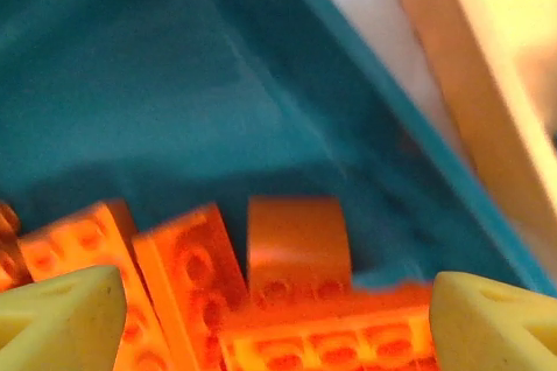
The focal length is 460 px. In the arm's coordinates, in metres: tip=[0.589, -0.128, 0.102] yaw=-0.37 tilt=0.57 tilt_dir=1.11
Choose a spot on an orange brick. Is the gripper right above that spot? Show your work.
Orange brick: pixel (188, 263)
Spot straight below the gripper: (269, 252)
Error right in the image ≈ -0.026 m
Error up in the image ≈ -0.005 m
Image right, in the arm's axes = (cos(yaw), sin(yaw)) = (cos(-0.37), sin(-0.37)) = (0.932, -0.362)
Image up, in the arm's axes = (-sin(yaw), cos(yaw)) = (0.362, 0.932)
Move = error right × image right + error up × image up = -0.026 × (0.932, -0.362) + (-0.005) × (0.362, 0.932) = (-0.026, 0.005) m
New position = tip + move = (0.589, -0.128) + (-0.026, 0.005) = (0.563, -0.123) m
Distance to move = √((-0.026)² + 0.005²) = 0.026 m
Lined up (within 0.02 m)? 0.026 ≥ 0.02, so no
